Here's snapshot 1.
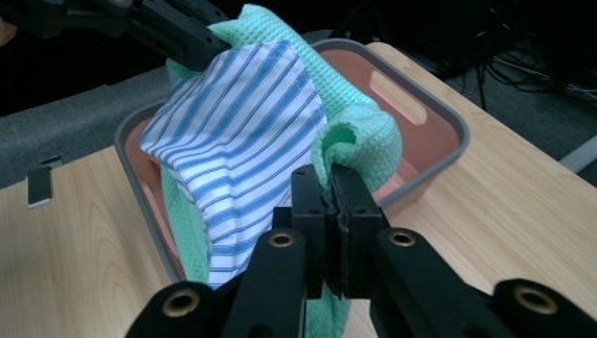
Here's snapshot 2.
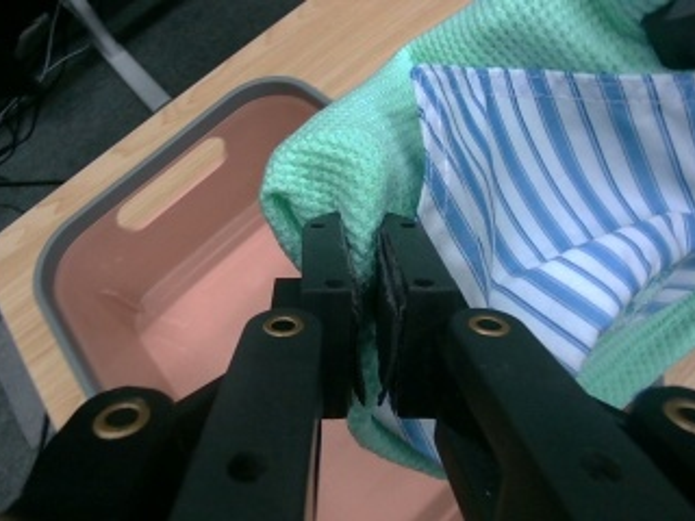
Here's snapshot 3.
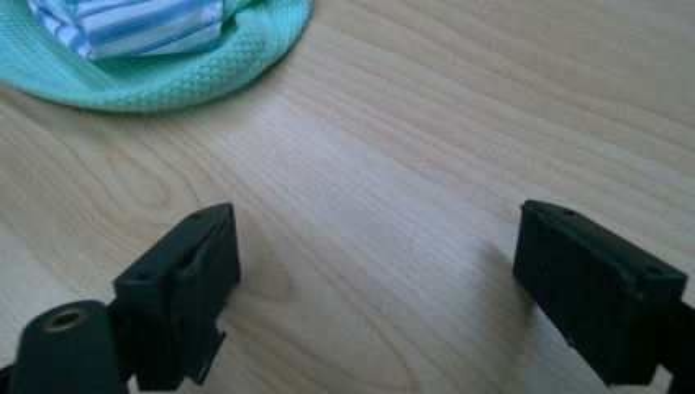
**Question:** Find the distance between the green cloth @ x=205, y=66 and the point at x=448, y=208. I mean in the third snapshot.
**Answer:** 9.5 cm

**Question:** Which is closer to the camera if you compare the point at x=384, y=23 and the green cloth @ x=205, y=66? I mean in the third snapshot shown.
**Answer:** the green cloth @ x=205, y=66

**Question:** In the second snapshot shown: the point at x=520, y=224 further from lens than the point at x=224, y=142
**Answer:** no

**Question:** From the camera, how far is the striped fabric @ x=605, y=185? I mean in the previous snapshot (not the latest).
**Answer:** 12.8 cm

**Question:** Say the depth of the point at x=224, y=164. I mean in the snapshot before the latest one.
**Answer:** 31.2 cm

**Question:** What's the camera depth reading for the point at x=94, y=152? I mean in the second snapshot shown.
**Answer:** 140.3 cm

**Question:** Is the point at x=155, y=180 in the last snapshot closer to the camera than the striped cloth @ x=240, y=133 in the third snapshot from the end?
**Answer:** yes

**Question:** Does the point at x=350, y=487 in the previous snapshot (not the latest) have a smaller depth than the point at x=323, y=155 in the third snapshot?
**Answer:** no

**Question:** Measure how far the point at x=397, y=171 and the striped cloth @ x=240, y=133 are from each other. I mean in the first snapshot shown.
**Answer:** 24.6 cm

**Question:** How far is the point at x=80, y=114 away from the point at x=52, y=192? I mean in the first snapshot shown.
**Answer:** 118.7 cm

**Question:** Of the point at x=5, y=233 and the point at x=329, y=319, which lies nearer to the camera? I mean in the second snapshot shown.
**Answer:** the point at x=329, y=319

